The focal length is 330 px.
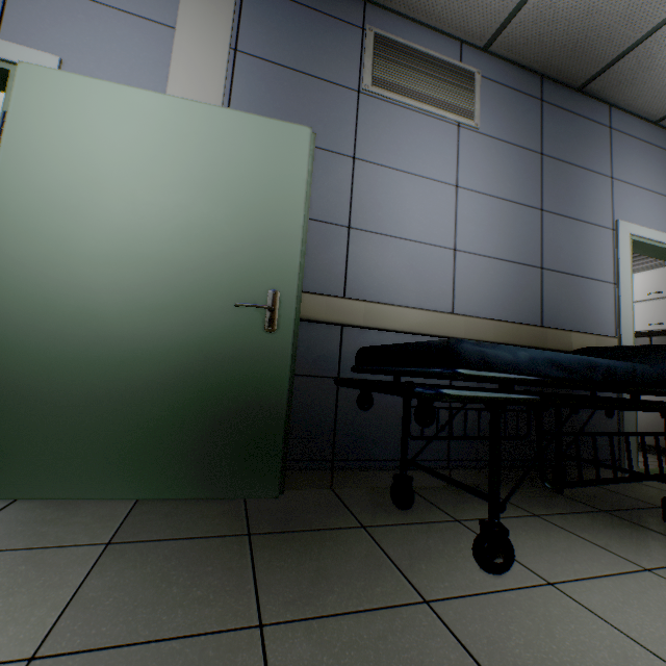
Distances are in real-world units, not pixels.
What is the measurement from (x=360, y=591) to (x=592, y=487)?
88.6 inches

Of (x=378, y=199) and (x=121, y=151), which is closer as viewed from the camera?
(x=121, y=151)

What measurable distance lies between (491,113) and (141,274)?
2808 millimetres

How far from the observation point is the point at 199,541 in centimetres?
127

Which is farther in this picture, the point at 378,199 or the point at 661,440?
the point at 661,440

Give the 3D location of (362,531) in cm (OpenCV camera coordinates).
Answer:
(13, 87, 146)

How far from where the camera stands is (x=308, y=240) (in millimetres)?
2076

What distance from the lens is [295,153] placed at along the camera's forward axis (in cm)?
186

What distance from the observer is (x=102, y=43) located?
1825mm

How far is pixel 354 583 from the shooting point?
1.09 meters

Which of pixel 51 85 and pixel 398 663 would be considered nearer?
pixel 398 663

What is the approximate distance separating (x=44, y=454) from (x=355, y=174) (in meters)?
2.26

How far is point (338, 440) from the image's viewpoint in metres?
2.02

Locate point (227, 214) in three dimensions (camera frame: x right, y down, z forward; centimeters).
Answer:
(-55, -62, 175)

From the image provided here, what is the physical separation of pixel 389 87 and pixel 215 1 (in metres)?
1.19

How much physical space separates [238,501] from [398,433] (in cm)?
102

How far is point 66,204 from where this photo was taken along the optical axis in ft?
5.22

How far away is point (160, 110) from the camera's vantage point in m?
1.73

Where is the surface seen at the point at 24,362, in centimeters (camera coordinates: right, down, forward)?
(-138, 13, 149)

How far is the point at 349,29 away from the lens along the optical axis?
7.57ft

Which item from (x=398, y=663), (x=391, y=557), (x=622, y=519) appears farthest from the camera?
(x=622, y=519)

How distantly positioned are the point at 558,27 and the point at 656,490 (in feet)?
11.3

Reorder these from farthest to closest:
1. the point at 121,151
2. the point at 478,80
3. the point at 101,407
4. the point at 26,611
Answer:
the point at 478,80, the point at 121,151, the point at 101,407, the point at 26,611
